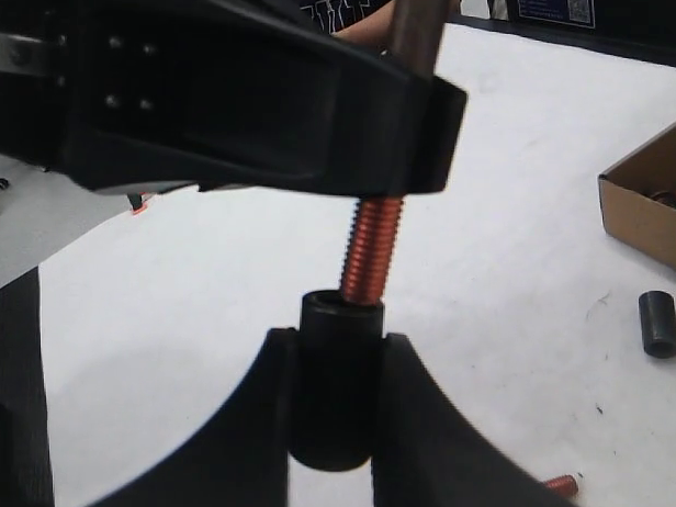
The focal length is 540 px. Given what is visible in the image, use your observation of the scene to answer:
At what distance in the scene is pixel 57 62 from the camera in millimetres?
103

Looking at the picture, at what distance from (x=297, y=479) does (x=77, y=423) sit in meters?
0.208

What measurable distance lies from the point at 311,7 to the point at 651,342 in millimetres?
862

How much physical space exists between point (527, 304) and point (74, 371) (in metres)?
0.382

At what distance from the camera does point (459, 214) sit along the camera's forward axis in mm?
442

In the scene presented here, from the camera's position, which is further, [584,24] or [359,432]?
[584,24]

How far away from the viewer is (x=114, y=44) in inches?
3.65

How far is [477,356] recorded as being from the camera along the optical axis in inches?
13.45

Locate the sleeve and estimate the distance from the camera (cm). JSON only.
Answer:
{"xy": [335, 397], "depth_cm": 10.7}

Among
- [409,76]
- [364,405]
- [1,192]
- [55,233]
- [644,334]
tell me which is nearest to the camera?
[409,76]

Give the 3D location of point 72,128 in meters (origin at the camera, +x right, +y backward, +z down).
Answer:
(-0.049, -0.100, -0.023)

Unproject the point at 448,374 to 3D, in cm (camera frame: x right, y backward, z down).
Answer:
(6.8, -34.0, 7.5)

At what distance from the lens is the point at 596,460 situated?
275mm

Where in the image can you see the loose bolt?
(562,487)

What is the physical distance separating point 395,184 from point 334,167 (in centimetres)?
1.1

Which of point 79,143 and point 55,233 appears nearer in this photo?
point 79,143

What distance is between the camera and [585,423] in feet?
0.950

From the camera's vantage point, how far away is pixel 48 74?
0.104 meters

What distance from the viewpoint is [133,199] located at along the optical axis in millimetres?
674
